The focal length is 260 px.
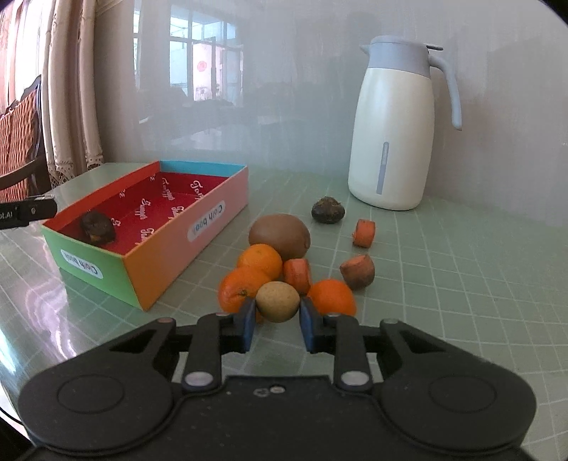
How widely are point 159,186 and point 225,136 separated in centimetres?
21.5

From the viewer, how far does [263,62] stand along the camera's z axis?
1.453 ft

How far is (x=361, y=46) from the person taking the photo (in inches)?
12.63

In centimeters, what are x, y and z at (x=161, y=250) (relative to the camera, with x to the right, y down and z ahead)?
(-9.9, 0.8, 21.0)

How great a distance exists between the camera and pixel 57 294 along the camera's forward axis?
20.2 centimetres

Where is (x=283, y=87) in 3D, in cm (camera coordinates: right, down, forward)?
(1.0, -30.3, 45.8)

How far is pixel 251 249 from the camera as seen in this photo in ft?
0.732

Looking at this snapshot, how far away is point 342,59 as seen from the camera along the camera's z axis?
15.53 inches

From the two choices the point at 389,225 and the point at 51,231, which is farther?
the point at 389,225

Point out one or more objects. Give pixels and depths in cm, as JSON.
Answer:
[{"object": "oranges", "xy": [259, 261], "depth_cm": 21.5}, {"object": "box", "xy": [149, 255], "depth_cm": 19.7}, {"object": "small tan fruit", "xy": [278, 301], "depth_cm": 12.7}]

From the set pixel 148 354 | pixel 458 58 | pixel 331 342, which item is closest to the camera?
pixel 148 354

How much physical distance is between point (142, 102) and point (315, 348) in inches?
29.09

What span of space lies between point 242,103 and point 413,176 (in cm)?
37.0

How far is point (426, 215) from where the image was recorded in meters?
0.370

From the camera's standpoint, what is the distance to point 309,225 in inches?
13.19

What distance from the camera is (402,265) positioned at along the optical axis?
0.866 feet

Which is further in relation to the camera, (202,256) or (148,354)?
(202,256)

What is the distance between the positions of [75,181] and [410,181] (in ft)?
2.442
